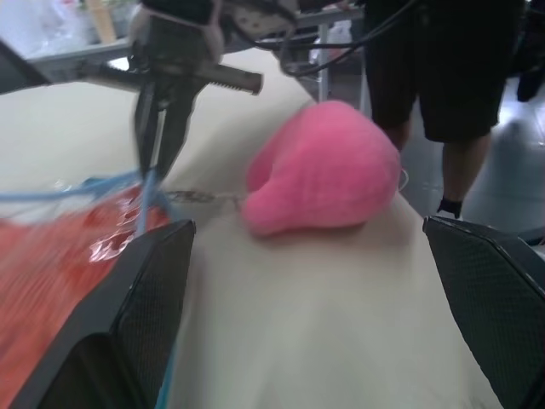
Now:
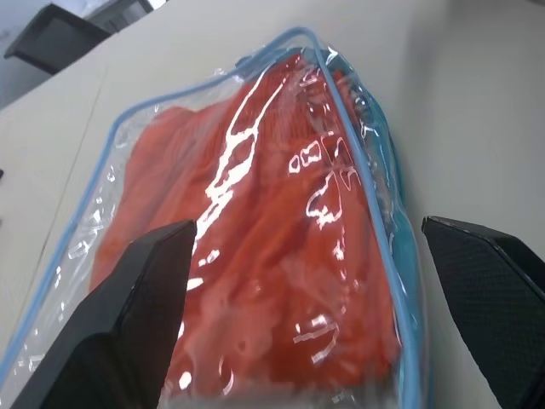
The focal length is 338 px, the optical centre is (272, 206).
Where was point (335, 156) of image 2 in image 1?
hidden
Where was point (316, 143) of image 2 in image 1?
hidden
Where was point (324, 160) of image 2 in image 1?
hidden
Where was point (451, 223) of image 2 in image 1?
on the gripper
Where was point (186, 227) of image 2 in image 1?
on the gripper
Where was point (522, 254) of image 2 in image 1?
on the gripper
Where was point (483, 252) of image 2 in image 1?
on the gripper
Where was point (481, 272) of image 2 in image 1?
on the gripper
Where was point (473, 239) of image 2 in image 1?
on the gripper
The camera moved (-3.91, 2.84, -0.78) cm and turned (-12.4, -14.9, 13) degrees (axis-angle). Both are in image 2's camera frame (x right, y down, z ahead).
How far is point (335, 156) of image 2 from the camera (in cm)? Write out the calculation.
In image 1: hidden, so can't triangulate
Depth by eye ≈ 15.8 cm
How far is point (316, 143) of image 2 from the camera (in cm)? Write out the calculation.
In image 1: hidden, so can't triangulate
Depth by eye ≈ 16.8 cm
